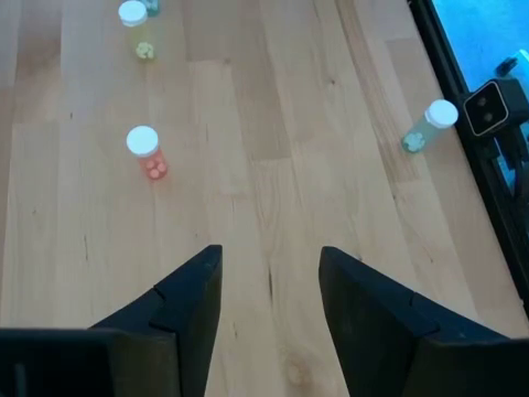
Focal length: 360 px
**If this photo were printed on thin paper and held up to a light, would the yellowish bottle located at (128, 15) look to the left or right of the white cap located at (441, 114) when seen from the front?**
Left.

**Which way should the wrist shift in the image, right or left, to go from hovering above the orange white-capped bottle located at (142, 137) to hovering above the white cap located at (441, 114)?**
Right.

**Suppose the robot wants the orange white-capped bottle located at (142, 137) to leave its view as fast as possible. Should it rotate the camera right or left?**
Right.

